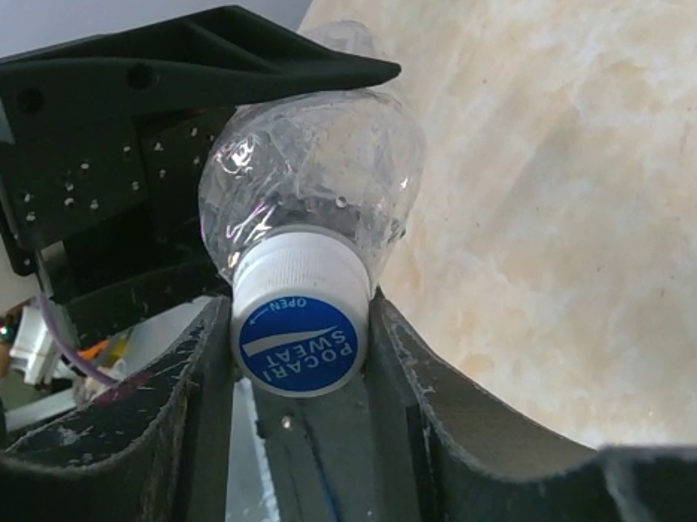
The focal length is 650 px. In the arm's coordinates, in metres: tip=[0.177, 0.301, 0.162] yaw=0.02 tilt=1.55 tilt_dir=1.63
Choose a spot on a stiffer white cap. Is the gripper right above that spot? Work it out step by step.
Stiffer white cap: pixel (302, 279)
Spot straight below the gripper: (305, 312)
Error right in the image: about 0.017 m
Error up in the image: about -0.003 m
Image right, in the arm's axes = (cos(yaw), sin(yaw)) = (cos(0.02), sin(0.02)) = (1.000, 0.020)
Image up, in the arm's axes = (-sin(yaw), cos(yaw)) = (-0.020, 1.000)
Move = error right * image right + error up * image up = 0.017 * (1.000, 0.020) + (-0.003) * (-0.020, 1.000) = (0.017, -0.003) m
New position = tip + move = (0.177, 0.301) + (0.017, -0.003) = (0.194, 0.298) m
Distance to move = sqrt(0.017^2 + (-0.003)^2) = 0.017 m
Lined up (within 0.02 m)? 0.017 < 0.02, so yes
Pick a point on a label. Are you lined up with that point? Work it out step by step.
Label: pixel (297, 337)
Spot straight below the gripper: (305, 312)
Error right in the image: about 0.011 m
Error up in the image: about -0.013 m
Image right, in the arm's axes = (cos(yaw), sin(yaw)) = (cos(0.02), sin(0.02)) = (1.000, 0.020)
Image up, in the arm's axes = (-sin(yaw), cos(yaw)) = (-0.020, 1.000)
Move = error right * image right + error up * image up = 0.011 * (1.000, 0.020) + (-0.013) * (-0.020, 1.000) = (0.011, -0.013) m
New position = tip + move = (0.177, 0.301) + (0.011, -0.013) = (0.188, 0.288) m
Distance to move = sqrt(0.011^2 + (-0.013)^2) = 0.017 m
Lined up (within 0.02 m)? 0.017 < 0.02, so yes
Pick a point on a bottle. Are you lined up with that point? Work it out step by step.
Bottle: pixel (315, 160)
Spot straight below the gripper: (305, 312)
Error right in the image: about 0.006 m
Error up in the image: about 0.043 m
Image right, in the arm's axes = (cos(yaw), sin(yaw)) = (cos(0.02), sin(0.02)) = (1.000, 0.020)
Image up, in the arm's axes = (-sin(yaw), cos(yaw)) = (-0.020, 1.000)
Move = error right * image right + error up * image up = 0.006 * (1.000, 0.020) + 0.043 * (-0.020, 1.000) = (0.005, 0.043) m
New position = tip + move = (0.177, 0.301) + (0.005, 0.043) = (0.182, 0.344) m
Distance to move = sqrt(0.005^2 + 0.043^2) = 0.043 m
Lined up (within 0.02 m)? 0.043 >= 0.02, so no
